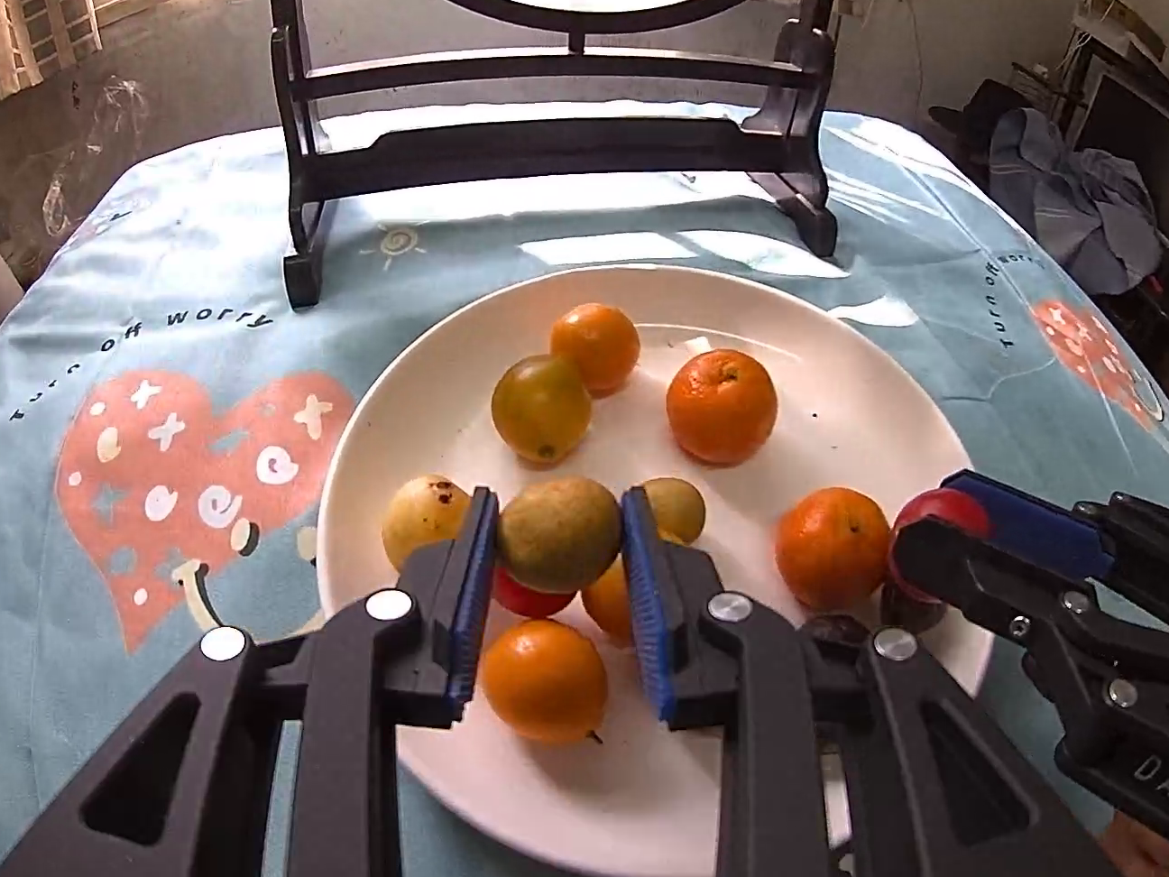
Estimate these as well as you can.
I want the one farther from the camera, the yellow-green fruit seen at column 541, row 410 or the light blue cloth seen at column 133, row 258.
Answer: The light blue cloth.
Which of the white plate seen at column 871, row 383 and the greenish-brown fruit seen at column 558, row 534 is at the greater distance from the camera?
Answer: The white plate.
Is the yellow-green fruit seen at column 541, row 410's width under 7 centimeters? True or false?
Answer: True.
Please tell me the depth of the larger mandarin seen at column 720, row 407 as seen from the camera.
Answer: 20.3 centimeters.
